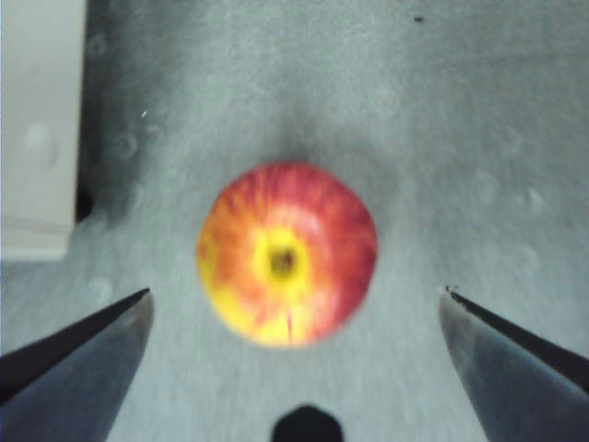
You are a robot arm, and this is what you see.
Are the camera and the apple near <287, 253> separated by more than 40 centimetres? (Y/N) -> N.
Tell me the distance between the camera and the oven near <37, 129>. -> Approx. 17.6 centimetres.
What distance is the spot at <540, 398> from the camera at? -> Approx. 8.8 centimetres.
Can you measure the spot at <184, 225> to the oven near <37, 129>? -> Approx. 8.3 centimetres.
Let me know the depth of the spot at <484, 226>. -> Approx. 21.1 centimetres.
Estimate depth: the spot at <184, 225>. -> Approx. 23.2 centimetres.
how about the spot at <386, 154>, is it farther than 10 centimetres from the camera
(Y/N) -> Y.
Tell me how far it is between the spot at <386, 154> and the apple near <287, 253>. -> Approx. 9.6 centimetres.
